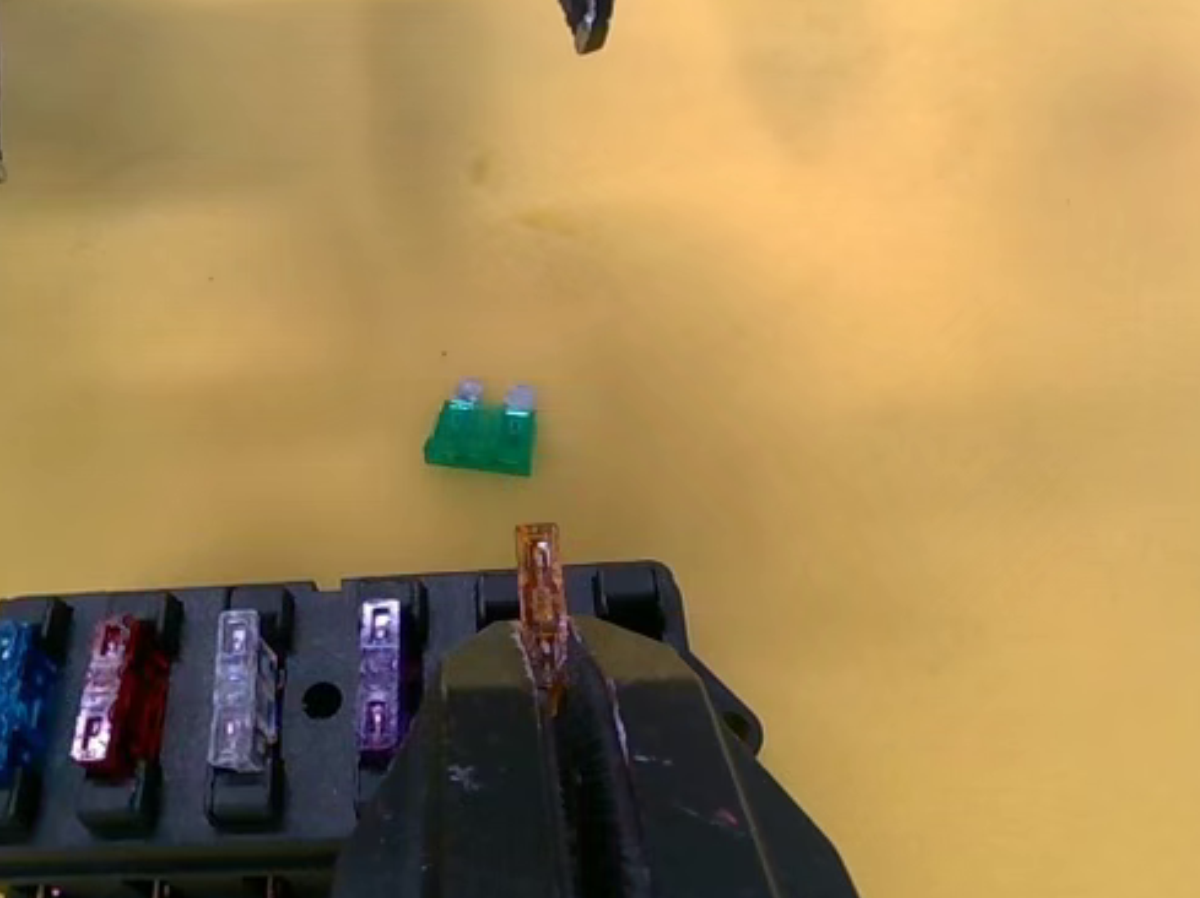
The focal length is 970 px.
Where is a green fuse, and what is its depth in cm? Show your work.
Location: (477, 435)
Endpoints: (437, 422), (533, 431)
Size in pixels = √((533 - 437)² + (431 - 422)²) = 96 px
Real size ≈ 1.6 cm
Distance = focal length · real size / size in pixels = 970 · 1.6 / 96 = 16.2 cm
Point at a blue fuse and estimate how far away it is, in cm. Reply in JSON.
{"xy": [3, 744], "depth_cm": 11.8}
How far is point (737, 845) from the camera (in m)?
0.063
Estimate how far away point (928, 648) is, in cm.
13.7
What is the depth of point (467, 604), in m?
0.125
